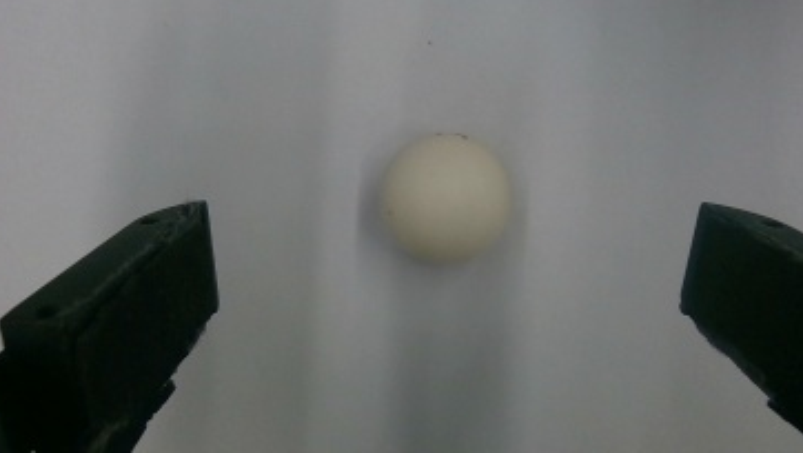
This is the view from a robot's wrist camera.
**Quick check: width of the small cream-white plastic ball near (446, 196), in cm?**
4.0cm

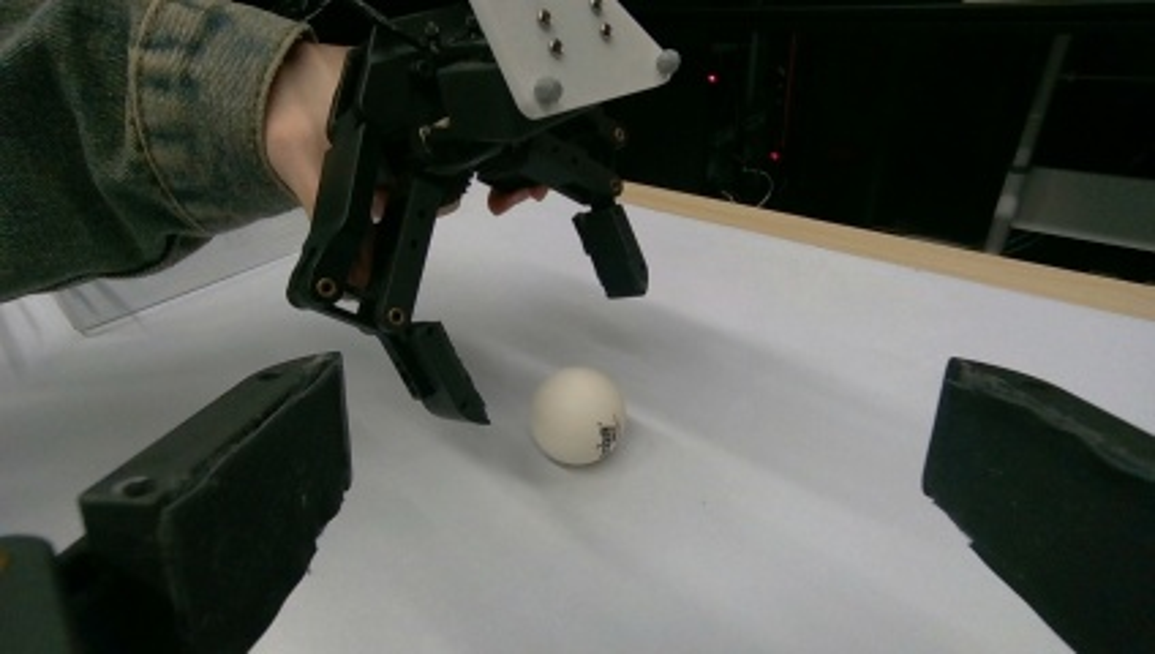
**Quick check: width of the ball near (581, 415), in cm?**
3.7cm

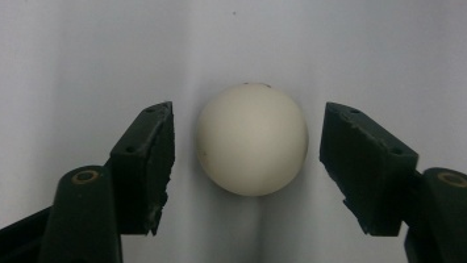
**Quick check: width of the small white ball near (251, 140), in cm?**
3.7cm

